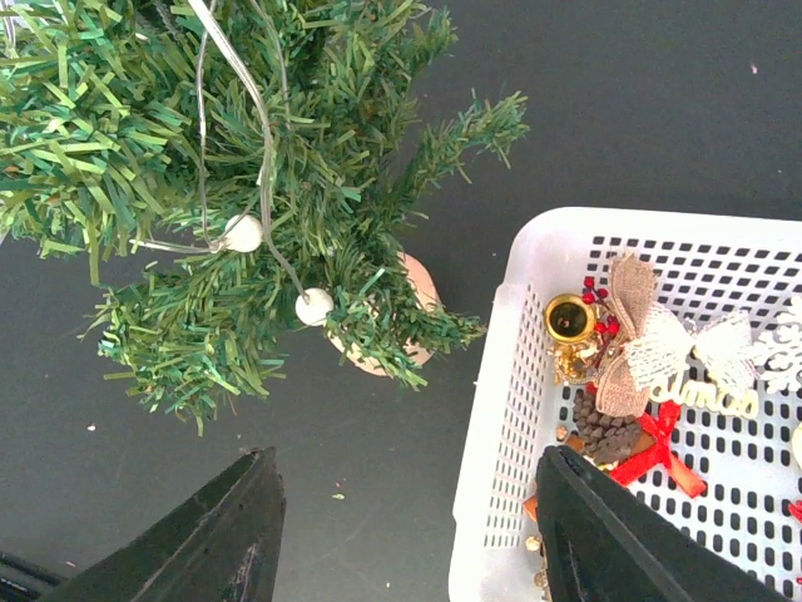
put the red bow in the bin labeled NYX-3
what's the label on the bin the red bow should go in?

NYX-3

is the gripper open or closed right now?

it's open

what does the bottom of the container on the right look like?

it's white plastic with rows of small rounded holes all over it.

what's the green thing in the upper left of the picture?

a small artificial christmas tree

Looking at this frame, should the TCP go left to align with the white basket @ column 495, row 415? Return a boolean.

False

